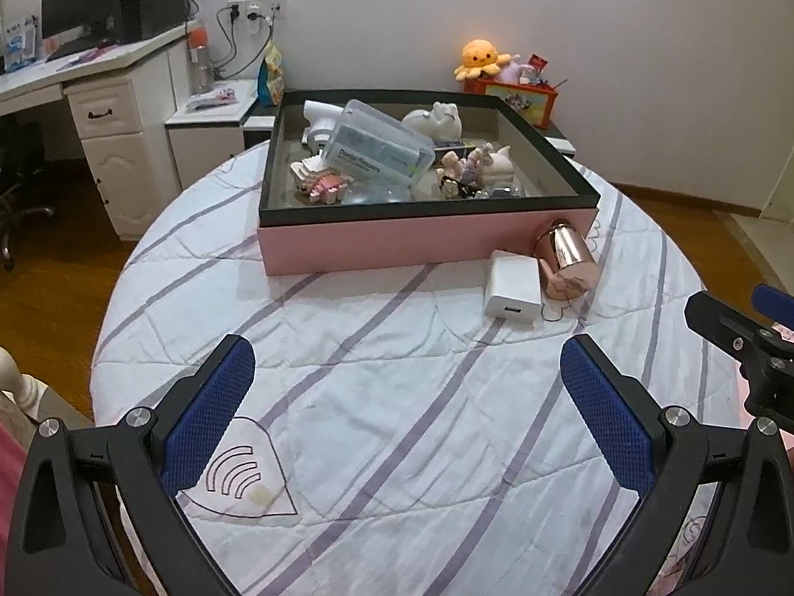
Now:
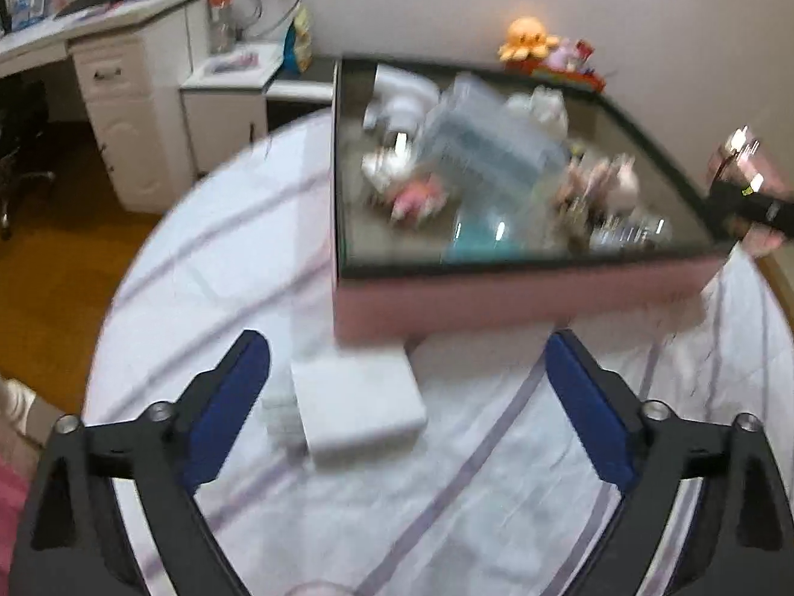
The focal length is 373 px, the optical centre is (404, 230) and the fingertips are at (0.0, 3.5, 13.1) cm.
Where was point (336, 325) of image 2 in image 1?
[264, 259]
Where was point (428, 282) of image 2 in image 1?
[318, 224]
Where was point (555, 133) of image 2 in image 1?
[449, 133]
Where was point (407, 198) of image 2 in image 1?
[321, 185]
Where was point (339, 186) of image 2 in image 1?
[271, 177]
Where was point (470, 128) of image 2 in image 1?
[356, 133]
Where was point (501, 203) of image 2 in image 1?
[387, 183]
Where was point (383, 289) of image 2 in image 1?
[289, 231]
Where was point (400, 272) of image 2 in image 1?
[293, 216]
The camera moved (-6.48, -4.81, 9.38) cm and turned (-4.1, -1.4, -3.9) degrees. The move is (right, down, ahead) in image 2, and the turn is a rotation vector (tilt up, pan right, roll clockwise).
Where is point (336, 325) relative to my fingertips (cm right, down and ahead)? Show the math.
Match in image 1: (264, 259)
Lens distortion: small
With the camera's turn undone = (264, 259) rotated by (4.1, 1.4, 3.9) degrees = (274, 223)
Parallax in y = 223 - 325 = -102 px
Pixels from centre = 223 - 230 = -7 px
Depth = (focal length * move down - pixels from centre * move ahead) / parallax = (373 * (-4.81) - (-7) * 9.38) / (-102) = (-1794.13 - (-65.66)) / (-102) = -1728.47 / (-102) = 16.9 cm
Right of the camera ≈ -3.2 cm
Down from the camera ≈ 4.5 cm
From the fingertips = (right, down, depth) - fingertips = (-3.2, 4.5, 16.9) - (0.0, 3.5, 13.1) = (-3.2, 1.0, 3.8) cm
Would closing now pinch that exact spot? no
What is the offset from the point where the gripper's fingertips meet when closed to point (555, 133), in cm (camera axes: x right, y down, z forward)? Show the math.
Match in image 1: (449, 133)
Lens distortion: too large to triangulate
Estimated depth ≈ 30.7 cm
Right of the camera ≈ 13.6 cm
Down from the camera ≈ -8.7 cm
From the fingertips = (right, down, depth) - fingertips = (13.6, -8.7, 30.7) - (0.0, 3.5, 13.1) = (13.6, -12.2, 17.6) cm
Would closing now pinch that exact spot? no
